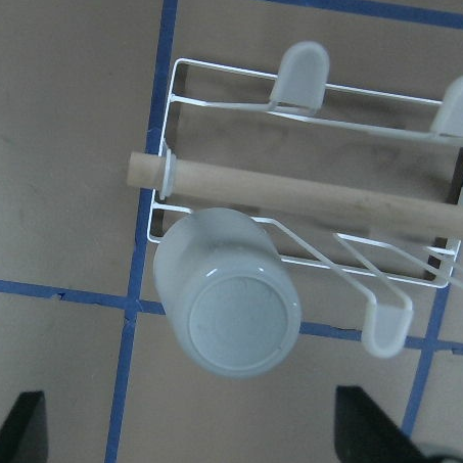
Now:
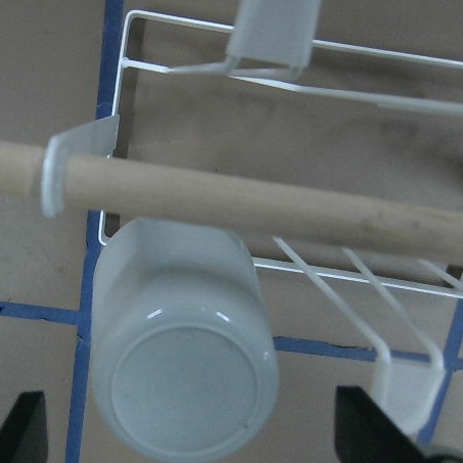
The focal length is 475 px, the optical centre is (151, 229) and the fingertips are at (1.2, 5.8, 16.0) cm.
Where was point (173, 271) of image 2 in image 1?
[227, 243]
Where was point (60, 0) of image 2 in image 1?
[122, 49]
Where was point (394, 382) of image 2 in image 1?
[378, 319]
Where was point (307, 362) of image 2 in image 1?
[313, 341]
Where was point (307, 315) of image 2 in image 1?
[315, 301]
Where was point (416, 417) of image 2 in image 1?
[395, 343]
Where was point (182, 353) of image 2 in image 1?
[238, 295]
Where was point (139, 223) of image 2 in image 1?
[194, 216]
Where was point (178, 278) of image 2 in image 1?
[232, 248]
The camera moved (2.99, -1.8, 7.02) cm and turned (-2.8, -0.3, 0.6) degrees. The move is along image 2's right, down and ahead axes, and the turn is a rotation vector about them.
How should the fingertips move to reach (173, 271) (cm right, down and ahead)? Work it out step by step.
Same point in image 1: (227, 243)
Lens distortion: small
With the camera's turn undone = (227, 243) rotated by (2.8, 0.3, -0.6) degrees = (230, 219)
Parallax in x = 230 − 173 = 57 px
Pixels from centre = 230 − 151 = 79 px
Depth = (focal length × move right − pixels from centre × move ahead) ÷ parallax = (475 × 2.99 − 79 × 7.02) ÷ 57 = (1420.25 − 554.58) ÷ 57 = 865.67 ÷ 57 = 15.2 cm
Right of the camera = (x − centre x) × depth ÷ focal length = (173 − 151) × 15.2 ÷ 475 = 0.7 cm
Down from the camera = (y − centre y) × depth ÷ focal length = (271 − 229) × 15.2 ÷ 475 = 1.3 cm
From the fingertips = (right, down, depth) − fingertips = (0.7, 1.3, 15.2) − (1.2, 5.8, 16.0) = (-0.5, -4.5, -0.8) cm
Is that point where the fingertips would close? no
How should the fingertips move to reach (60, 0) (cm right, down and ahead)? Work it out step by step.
Same point in image 1: (122, 49)
Lens distortion: small
With the camera's turn undone = (122, 49) rotated by (2.8, 0.3, -0.6) degrees = (122, 22)
Parallax in x = 122 − 60 = 62 px
Pixels from centre = 122 − 151 = -29 px
Depth = (focal length × move right − pixels from centre × move ahead) ÷ parallax = (475 × 2.99 − (-29) × 7.02) ÷ 62 = (1420.25 − (-203.58)) ÷ 62 = 1623.83 ÷ 62 = 26.2 cm
Right of the camera = (x − centre x) × depth ÷ focal length = (60 − 151) × 26.2 ÷ 475 = -5.0 cm
Down from the camera = (y − centre y) × depth ÷ focal length = (0 − 229) × 26.2 ÷ 475 = -12.6 cm
From the fingertips = (right, down, depth) − fingertips = (-5.0, -12.6, 26.2) − (1.2, 5.8, 16.0) = (-6.2, -18.4, 10.2) cm
Is that point where the fingertips would close? no
